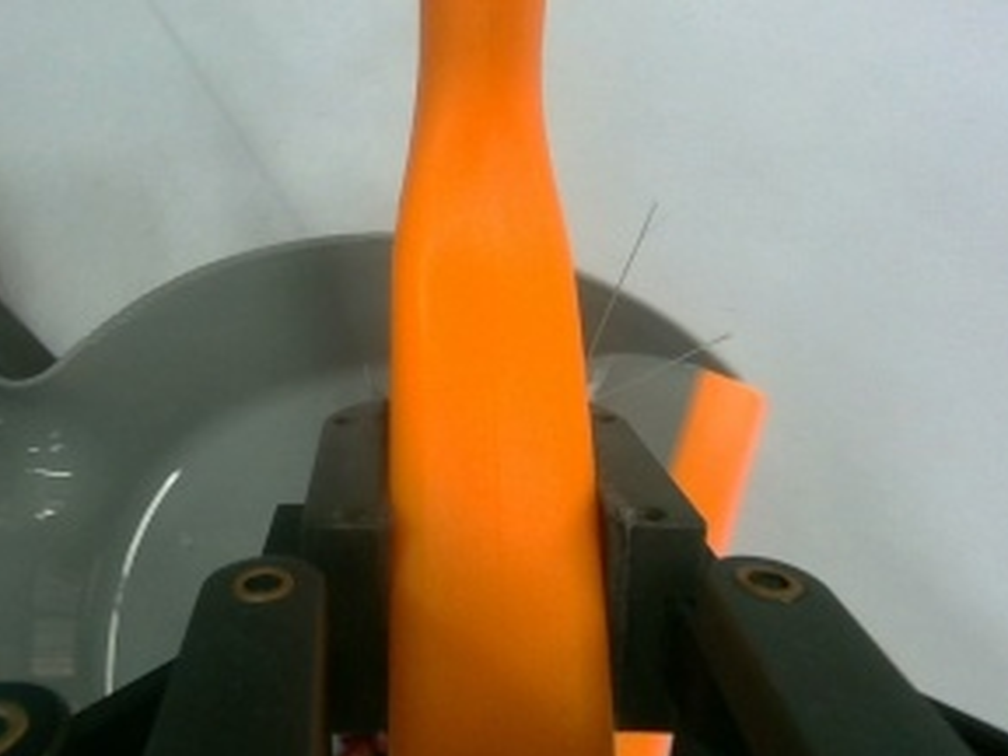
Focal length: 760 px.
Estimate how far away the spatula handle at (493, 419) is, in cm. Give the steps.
Real size: about 2.3 cm
Edges: (390, 419), (589, 419)
Size in the image = 589 - 390 = 199 px
Depth = focal length * real size / size in the image = 760 * 2.3 / 199 = 8.8 cm
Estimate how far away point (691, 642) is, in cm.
7.5
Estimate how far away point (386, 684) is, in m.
0.080
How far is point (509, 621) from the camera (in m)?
0.078
